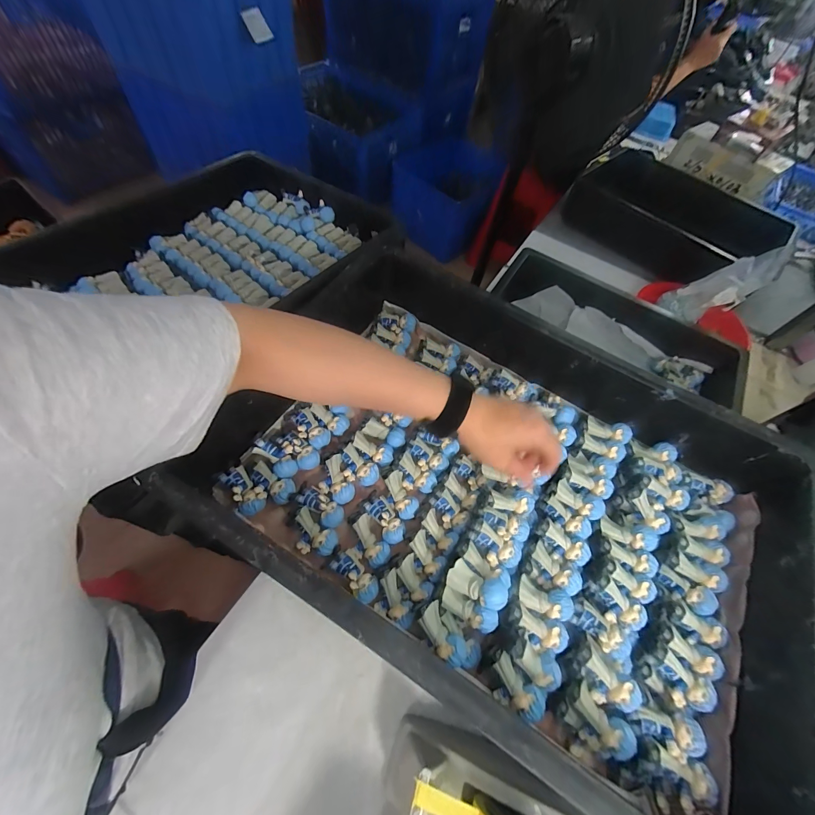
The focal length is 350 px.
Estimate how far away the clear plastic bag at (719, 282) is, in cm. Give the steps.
Endpoints: (659, 307), (794, 245)
Real size ≈ 29.0 cm
Apparent size = √((794 − 659)² + (307 − 245)²) = 149 px
Distance = focal length × real size / apparent size = 350 × 29.0 / 149 = 68.1 cm
